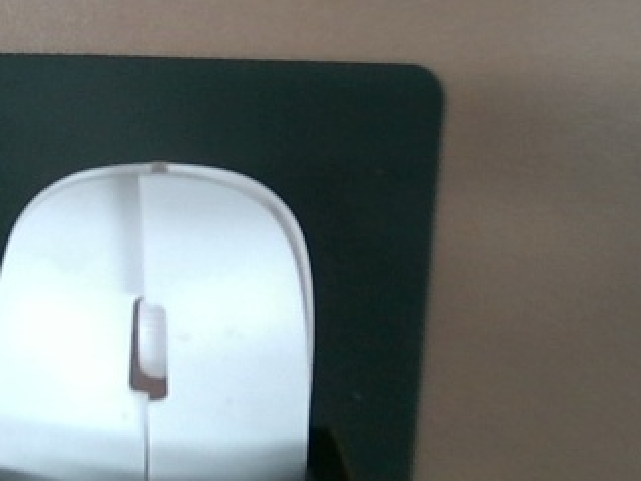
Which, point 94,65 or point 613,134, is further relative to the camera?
point 613,134

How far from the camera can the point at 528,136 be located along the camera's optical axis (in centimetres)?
24.8

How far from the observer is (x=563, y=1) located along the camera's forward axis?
24.0 centimetres

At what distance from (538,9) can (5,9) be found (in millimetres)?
159

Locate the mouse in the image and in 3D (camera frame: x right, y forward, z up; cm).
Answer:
(148, 411), at (-2.9, 13.0, -2.9)

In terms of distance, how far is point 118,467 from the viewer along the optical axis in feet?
0.43

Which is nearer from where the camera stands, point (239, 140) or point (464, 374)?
point (239, 140)

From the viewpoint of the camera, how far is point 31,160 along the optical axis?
0.762 feet

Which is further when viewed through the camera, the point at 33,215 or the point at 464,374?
the point at 464,374

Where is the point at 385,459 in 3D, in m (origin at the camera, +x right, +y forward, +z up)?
(0.020, 0.268, -0.072)

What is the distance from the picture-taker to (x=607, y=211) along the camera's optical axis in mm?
256

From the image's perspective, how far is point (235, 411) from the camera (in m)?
0.13

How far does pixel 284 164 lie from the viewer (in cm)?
24.1

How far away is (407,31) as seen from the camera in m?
0.24

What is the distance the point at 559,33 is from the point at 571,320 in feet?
0.29

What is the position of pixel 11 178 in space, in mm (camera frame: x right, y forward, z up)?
(-96, 233, 19)

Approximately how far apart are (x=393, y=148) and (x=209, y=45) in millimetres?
64

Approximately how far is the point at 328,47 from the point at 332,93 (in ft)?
0.05
